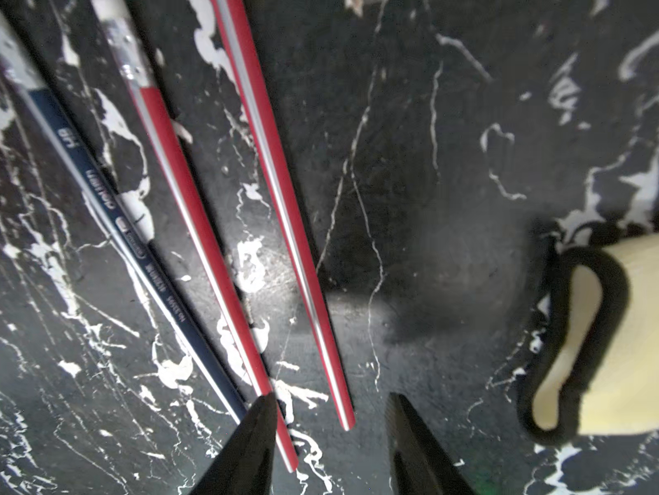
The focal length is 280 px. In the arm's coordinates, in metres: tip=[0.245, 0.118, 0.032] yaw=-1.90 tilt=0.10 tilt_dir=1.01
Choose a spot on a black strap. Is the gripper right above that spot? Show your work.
Black strap: at (605, 347)
Going straight down, the gripper lands at: (339, 358)
Offset right in the image ≈ 0.076 m
Offset up in the image ≈ 0.031 m
Image right, in the arm's axes = (cos(yaw), sin(yaw)) = (cos(-1.90), sin(-1.90)) = (-0.323, -0.946)
Image up, in the arm's axes = (-sin(yaw), cos(yaw)) = (0.946, -0.323)
Move = offset right × image right + offset up × image up = 0.076 × (-0.323, -0.946) + 0.031 × (0.946, -0.323) = (0.005, -0.082) m
New position = tip + move = (0.245, 0.118) + (0.005, -0.082) = (0.250, 0.036) m
Length of the move = √(0.005² + (-0.082)²) = 0.082 m
Lined up (within 0.02 m)? 0.082 ≥ 0.02, so no
